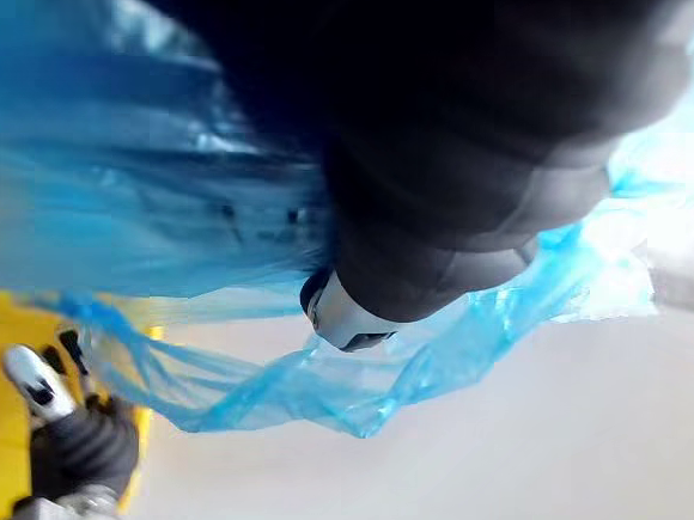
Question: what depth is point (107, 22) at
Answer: The camera is separated from point (107, 22) by 0.051 m.

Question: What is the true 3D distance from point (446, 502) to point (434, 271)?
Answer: The distance of point (446, 502) from point (434, 271) is about 0.379 m.

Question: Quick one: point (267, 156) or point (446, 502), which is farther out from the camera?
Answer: In this photo, of point (446, 502) and point (267, 156), the more distant one is point (446, 502).

